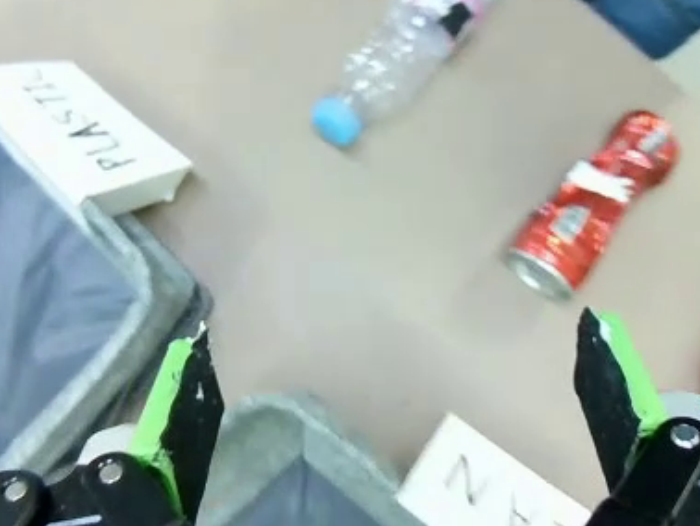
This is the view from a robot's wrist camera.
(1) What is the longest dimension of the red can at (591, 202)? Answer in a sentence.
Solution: The true length of the red can at (591, 202), not its pixel size, is 13.8 cm.
